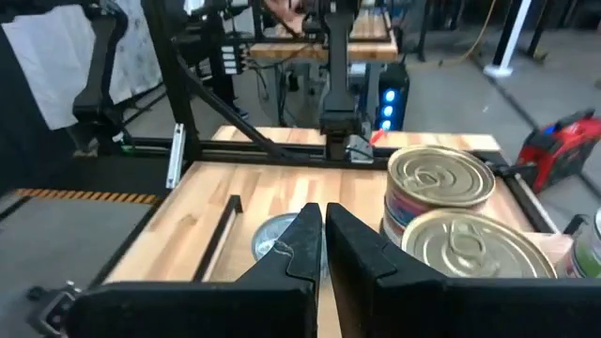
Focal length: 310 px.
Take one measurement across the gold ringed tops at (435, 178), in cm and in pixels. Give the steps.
Actual size ≈ 9.4 cm
Edge pixels: (385, 203), (477, 158)
Size in the image = √((477 − 385)² + (203 − 158)²) = 102 px
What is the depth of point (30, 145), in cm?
210.7
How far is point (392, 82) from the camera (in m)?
2.17
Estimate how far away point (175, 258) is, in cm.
54.0
